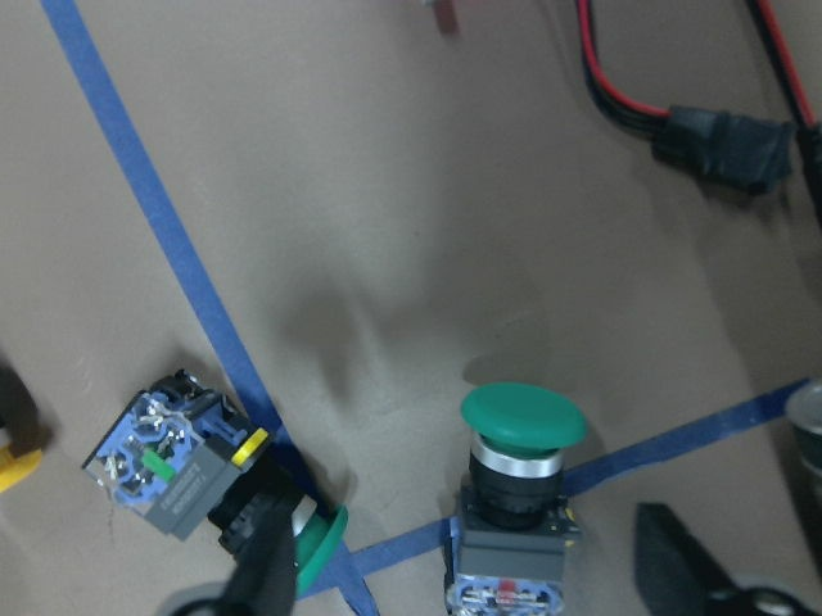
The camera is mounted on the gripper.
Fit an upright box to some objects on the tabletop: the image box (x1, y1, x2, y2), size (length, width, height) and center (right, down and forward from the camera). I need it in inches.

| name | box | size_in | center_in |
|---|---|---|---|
| green push button switch | [461, 382, 587, 457] | [1.4, 0.6, 1.3] | [1.4, 1.3, 7.4] |
| black cable connector | [652, 107, 795, 194] | [1.5, 0.8, 0.6] | [3.7, -1.9, 7.2] |

